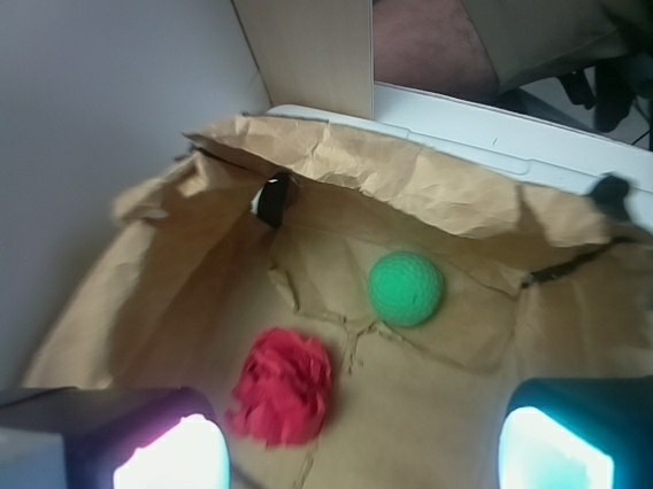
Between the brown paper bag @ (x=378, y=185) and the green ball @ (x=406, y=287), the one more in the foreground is the brown paper bag.
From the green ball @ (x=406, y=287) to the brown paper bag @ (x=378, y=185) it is eight centimetres.
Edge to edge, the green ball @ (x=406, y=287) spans four centimetres.
